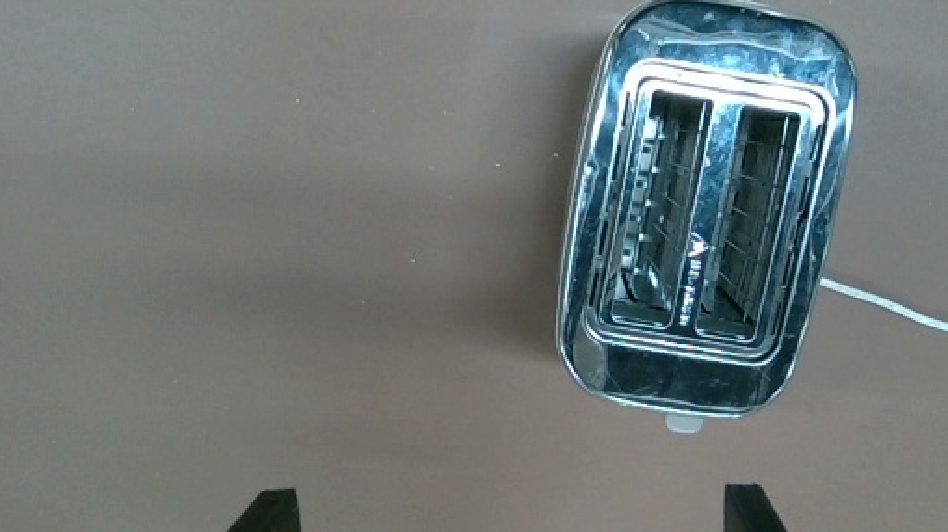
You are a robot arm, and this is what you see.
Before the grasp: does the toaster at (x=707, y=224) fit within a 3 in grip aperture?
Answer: no
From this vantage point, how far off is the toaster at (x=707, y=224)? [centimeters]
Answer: 42.7
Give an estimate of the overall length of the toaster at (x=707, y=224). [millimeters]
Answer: 247
